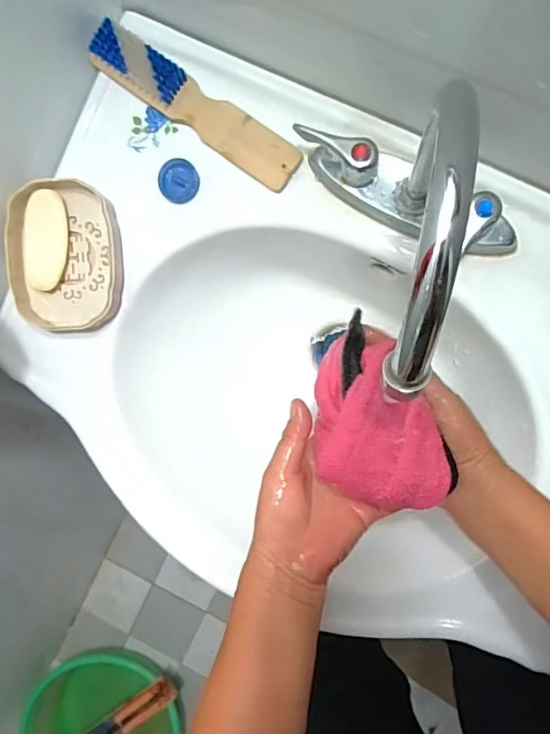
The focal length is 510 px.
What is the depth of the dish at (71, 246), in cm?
46.3
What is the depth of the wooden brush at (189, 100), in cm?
44.1
